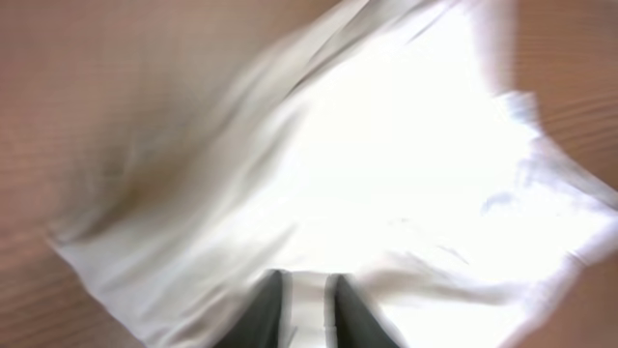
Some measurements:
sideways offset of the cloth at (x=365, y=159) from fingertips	4.0 centimeters to the right.
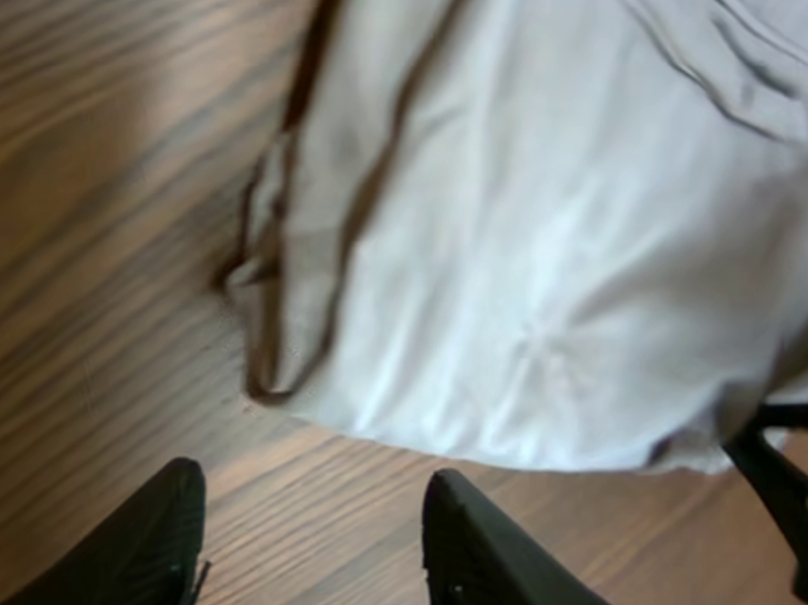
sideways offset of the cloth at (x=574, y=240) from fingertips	8.6 centimeters to the right.
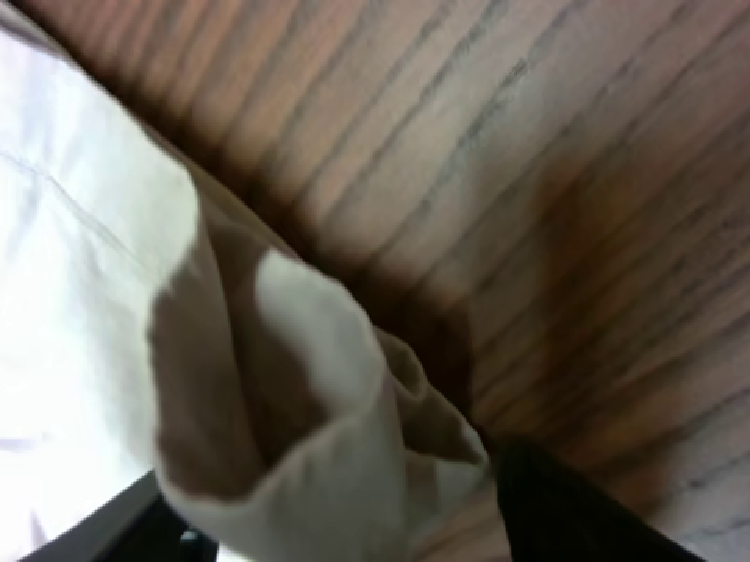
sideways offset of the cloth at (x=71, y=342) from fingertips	7.7 centimeters to the left.
